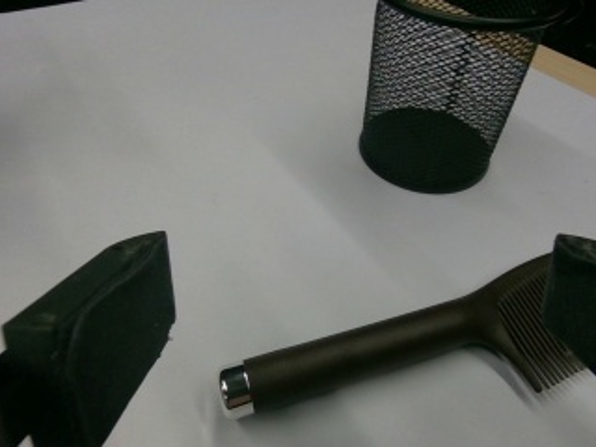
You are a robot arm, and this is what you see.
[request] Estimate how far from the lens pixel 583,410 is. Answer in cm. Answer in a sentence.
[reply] Judging by eye, pixel 583,410 is 14.8 cm from the camera.
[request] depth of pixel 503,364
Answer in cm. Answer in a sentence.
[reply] The camera sees pixel 503,364 at a depth of 16.1 cm.
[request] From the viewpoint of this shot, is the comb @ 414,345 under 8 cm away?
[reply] nope
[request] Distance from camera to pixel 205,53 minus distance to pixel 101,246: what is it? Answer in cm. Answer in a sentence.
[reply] Depth-wise, pixel 205,53 exceeds pixel 101,246 by 14.4 cm.
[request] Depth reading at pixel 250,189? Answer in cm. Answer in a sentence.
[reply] Judging by eye, pixel 250,189 is 23.5 cm from the camera.
